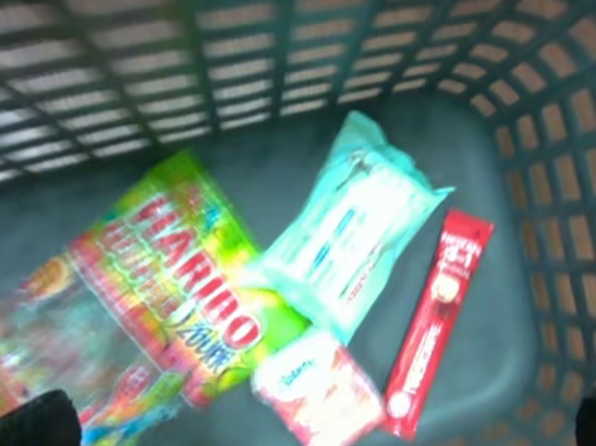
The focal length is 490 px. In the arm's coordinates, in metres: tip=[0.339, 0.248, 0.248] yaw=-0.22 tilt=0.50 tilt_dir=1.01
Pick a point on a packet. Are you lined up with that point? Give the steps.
Packet: pixel (327, 261)
Spot straight below the gripper: (268, 304)
Offset right in the image ≈ 0.035 m
Offset up in the image ≈ 0.027 m
Image right, in the arm's axes = (cos(yaw), sin(yaw)) = (cos(-0.22), sin(-0.22)) = (0.976, -0.218)
Image up, in the arm's axes = (-sin(yaw), cos(yaw)) = (0.218, 0.976)
Move = offset right × image right + offset up × image up = 0.035 × (0.976, -0.218) + 0.027 × (0.218, 0.976) = (0.040, 0.019) m
Target = tip + move = (0.339, 0.248) + (0.040, 0.019) = (0.379, 0.267) m
Length of the move = √(0.040² + 0.019²) = 0.044 m
Lined up (within 0.02 m)? 0.044 ≥ 0.02, so no
